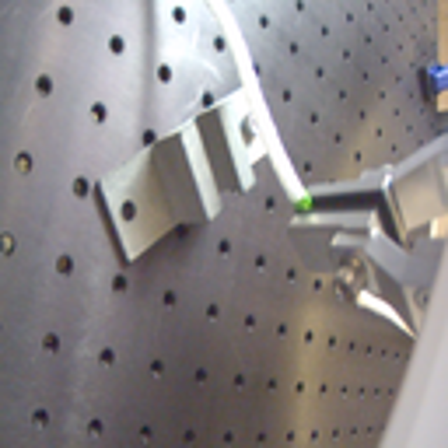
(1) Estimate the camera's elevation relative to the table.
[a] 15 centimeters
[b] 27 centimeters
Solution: a
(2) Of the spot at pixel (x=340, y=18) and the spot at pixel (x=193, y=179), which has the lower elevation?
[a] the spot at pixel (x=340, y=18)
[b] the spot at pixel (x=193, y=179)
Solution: a
